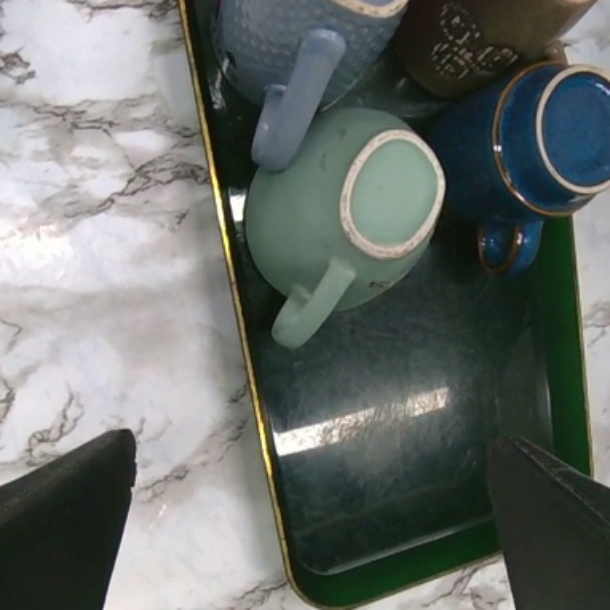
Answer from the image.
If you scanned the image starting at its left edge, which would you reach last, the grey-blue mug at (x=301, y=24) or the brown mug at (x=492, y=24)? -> The brown mug
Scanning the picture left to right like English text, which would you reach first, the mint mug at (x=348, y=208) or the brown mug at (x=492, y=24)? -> The mint mug
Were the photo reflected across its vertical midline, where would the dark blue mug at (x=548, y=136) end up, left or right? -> Left
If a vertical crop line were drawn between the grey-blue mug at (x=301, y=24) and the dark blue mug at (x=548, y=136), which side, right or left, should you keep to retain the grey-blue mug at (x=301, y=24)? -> Left
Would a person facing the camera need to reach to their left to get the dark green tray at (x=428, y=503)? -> Yes
